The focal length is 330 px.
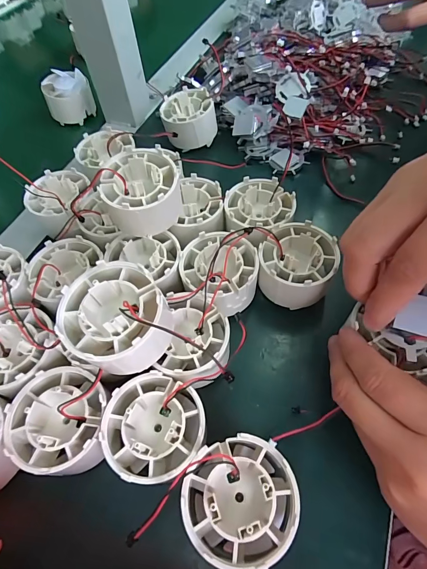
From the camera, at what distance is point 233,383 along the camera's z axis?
0.211 m

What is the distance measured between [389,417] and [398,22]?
0.292 m

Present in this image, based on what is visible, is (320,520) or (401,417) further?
(320,520)

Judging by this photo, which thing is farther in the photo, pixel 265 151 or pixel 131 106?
pixel 131 106

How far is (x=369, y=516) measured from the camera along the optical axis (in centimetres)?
17.0

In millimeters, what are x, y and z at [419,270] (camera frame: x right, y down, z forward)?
(90, -6, 146)

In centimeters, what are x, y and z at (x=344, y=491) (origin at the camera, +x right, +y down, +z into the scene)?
(6.9, 10.9, 17.7)

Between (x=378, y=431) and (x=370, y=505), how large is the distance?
56 millimetres

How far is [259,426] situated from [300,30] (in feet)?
1.649

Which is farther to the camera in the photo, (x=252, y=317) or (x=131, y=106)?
(x=131, y=106)

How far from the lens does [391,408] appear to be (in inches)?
5.73

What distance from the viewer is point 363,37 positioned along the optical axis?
39.6 cm

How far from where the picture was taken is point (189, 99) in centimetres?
32.8

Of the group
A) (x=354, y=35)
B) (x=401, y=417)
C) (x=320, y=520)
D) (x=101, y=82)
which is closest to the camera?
(x=401, y=417)

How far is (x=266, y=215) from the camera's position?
239 mm

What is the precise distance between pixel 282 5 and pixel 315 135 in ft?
0.871

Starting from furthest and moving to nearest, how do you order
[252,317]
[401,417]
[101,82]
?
[101,82] → [252,317] → [401,417]

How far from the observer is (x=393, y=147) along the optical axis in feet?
1.052

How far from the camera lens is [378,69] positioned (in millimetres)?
378

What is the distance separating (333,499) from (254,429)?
0.052m

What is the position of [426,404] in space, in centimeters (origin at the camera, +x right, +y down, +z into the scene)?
(8.8, 4.9, 13.8)

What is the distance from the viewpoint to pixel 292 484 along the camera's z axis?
15.0cm

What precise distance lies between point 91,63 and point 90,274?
0.281 meters
